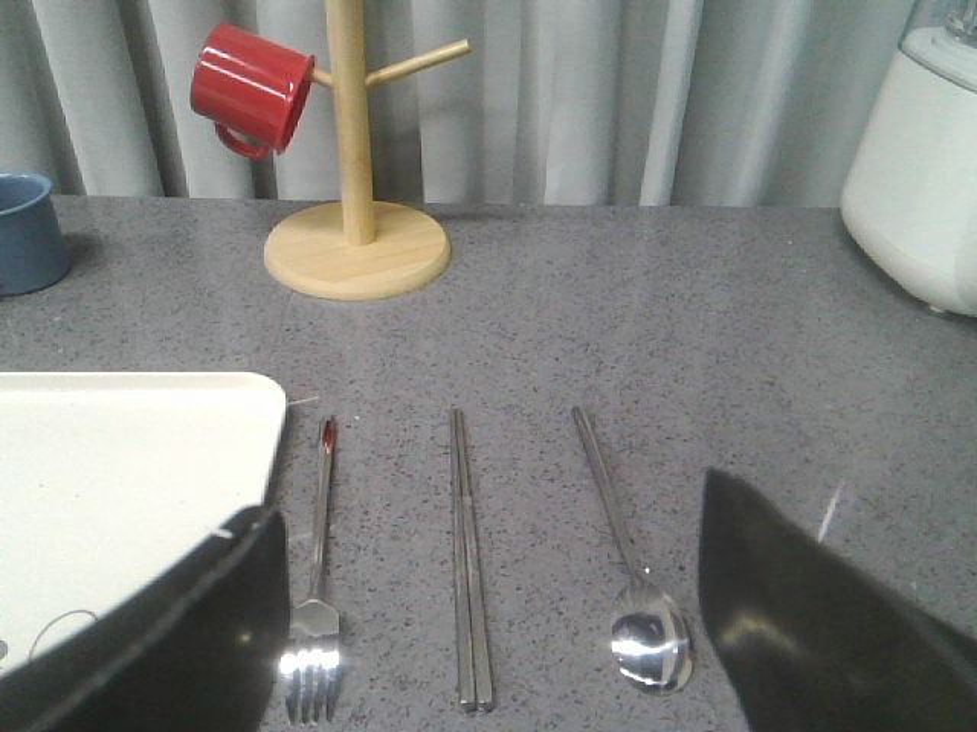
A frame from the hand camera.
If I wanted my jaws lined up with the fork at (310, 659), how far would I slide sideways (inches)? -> Left: 3.1 in
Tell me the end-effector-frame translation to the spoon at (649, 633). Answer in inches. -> Right: 2.8 in, down: 6.8 in, forward: 7.1 in
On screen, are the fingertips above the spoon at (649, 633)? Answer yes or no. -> Yes
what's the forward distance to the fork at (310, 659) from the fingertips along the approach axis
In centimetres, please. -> 16.1 cm
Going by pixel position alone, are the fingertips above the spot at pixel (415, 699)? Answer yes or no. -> Yes
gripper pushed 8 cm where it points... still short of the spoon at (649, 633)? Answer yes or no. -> Yes
